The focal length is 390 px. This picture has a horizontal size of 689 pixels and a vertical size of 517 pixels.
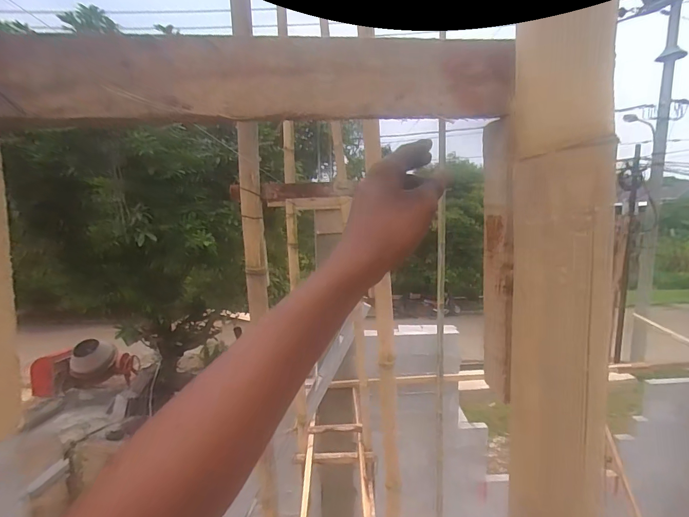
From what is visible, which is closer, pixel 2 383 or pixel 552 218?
pixel 552 218

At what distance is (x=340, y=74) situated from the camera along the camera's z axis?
11.40 inches

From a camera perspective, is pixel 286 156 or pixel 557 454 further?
pixel 286 156

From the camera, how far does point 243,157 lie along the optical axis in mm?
1411

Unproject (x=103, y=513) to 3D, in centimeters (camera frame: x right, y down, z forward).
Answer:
(-12.2, 12.9, 19.8)

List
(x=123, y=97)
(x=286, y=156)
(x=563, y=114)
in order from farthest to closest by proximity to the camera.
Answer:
(x=286, y=156) > (x=123, y=97) > (x=563, y=114)

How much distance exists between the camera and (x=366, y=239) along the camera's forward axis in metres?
0.30

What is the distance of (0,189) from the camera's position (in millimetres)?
305

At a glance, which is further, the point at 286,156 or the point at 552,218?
the point at 286,156

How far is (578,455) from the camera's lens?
0.876 feet

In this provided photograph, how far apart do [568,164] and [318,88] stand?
18.2 centimetres

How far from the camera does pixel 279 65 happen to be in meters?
0.28

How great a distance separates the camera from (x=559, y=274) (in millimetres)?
260

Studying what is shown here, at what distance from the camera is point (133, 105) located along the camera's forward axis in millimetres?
278

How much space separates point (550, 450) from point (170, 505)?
25.2cm

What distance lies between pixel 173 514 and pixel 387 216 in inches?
9.40

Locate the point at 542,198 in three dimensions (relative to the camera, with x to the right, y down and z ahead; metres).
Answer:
(0.133, -0.040, 0.259)

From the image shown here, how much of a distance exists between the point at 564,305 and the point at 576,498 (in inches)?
5.52

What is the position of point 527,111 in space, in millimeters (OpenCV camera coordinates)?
(126, -101, 265)

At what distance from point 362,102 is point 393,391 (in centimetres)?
151.2

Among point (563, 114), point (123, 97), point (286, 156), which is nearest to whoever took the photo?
point (563, 114)

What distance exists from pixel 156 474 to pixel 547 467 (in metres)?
0.26

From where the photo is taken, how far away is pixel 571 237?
253 millimetres
